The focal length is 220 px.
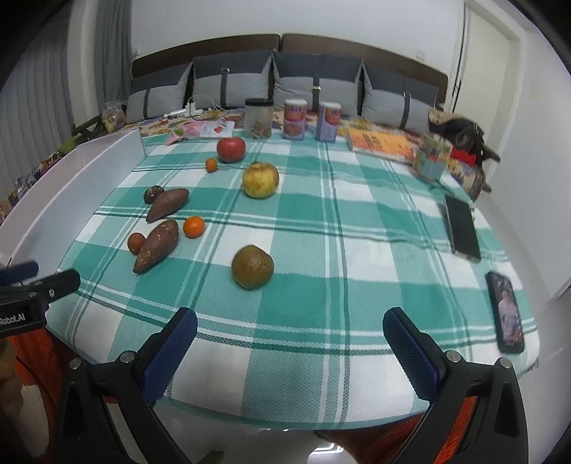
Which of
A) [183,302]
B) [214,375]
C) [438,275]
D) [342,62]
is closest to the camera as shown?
[214,375]

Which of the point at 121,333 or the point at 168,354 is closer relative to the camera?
the point at 168,354

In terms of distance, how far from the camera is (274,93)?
117.9 centimetres

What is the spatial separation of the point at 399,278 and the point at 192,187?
404 mm

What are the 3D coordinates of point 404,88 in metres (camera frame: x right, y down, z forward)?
(0.767, -1.040, 1.033)

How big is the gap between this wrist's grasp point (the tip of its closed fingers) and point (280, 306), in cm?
11.8

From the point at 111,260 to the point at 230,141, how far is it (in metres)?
0.348

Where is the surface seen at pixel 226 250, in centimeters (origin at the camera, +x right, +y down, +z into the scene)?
(-8.6, 0.7, 29.3)

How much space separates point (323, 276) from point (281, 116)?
3.534 ft

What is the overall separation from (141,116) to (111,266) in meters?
1.567

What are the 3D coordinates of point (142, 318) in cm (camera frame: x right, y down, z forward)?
(-17.5, 8.8, 21.0)

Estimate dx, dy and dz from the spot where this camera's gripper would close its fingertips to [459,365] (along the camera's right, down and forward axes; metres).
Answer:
(0.061, 0.007, -0.077)

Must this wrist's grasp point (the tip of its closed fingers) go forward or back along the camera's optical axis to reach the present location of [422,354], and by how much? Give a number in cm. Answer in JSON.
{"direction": "back", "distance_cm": 6.4}

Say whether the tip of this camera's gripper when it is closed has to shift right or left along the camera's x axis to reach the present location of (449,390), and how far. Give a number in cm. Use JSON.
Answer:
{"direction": "right", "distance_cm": 4.9}

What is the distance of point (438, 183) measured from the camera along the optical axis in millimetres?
469

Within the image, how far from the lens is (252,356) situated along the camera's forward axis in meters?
0.199

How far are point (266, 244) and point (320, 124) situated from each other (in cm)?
45.8

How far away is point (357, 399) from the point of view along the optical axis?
0.171 m

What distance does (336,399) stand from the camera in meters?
0.172

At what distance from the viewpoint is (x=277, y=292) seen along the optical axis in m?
0.254

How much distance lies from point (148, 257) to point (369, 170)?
498 millimetres

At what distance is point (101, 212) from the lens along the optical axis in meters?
0.340

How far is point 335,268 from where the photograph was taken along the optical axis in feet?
0.929

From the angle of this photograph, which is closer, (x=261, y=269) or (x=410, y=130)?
(x=261, y=269)

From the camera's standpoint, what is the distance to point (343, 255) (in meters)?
0.300

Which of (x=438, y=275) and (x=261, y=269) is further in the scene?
(x=438, y=275)

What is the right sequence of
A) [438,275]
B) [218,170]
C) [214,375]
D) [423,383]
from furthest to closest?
1. [218,170]
2. [438,275]
3. [214,375]
4. [423,383]
